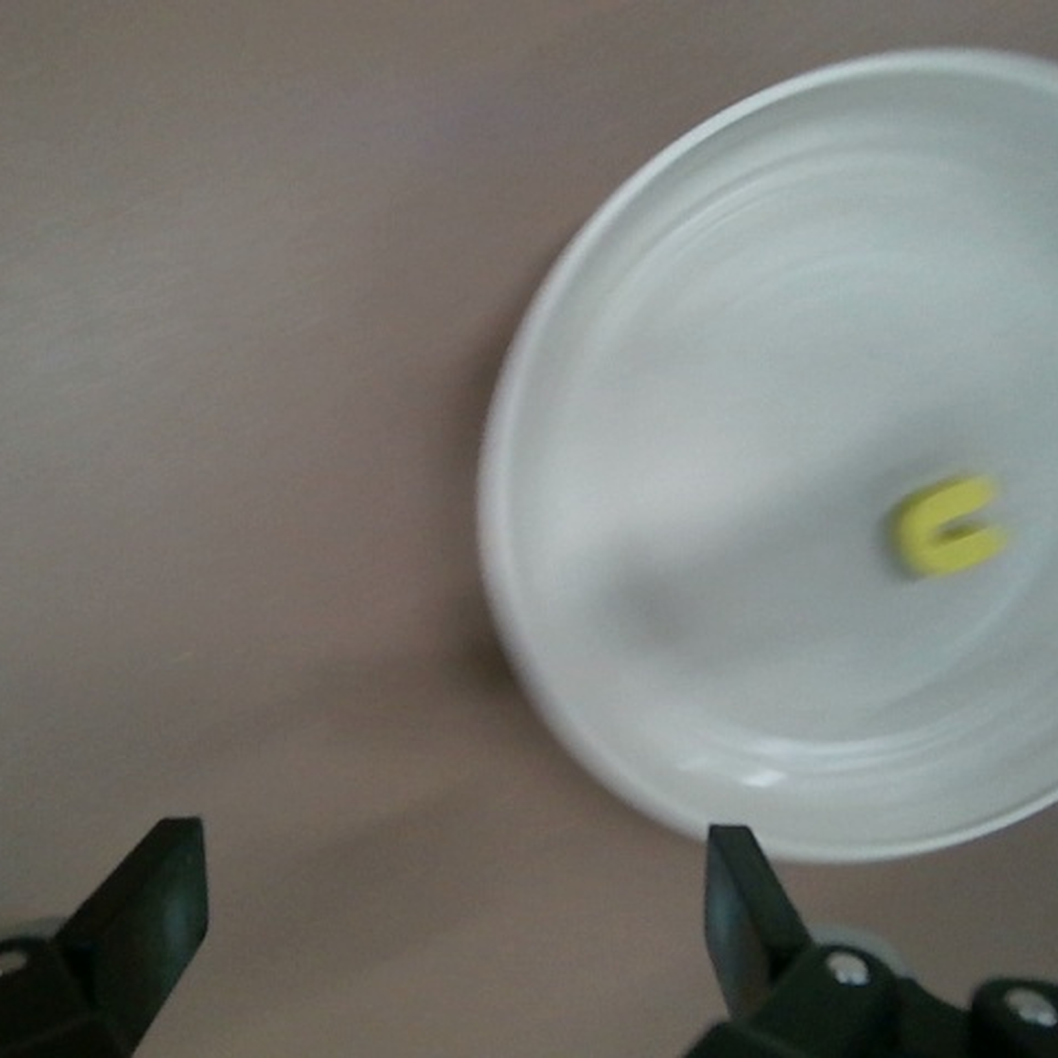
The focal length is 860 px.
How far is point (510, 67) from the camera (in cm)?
20.4
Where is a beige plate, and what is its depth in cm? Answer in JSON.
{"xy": [691, 728], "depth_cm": 23.8}
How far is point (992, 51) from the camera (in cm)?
20.7
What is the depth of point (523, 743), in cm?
24.6
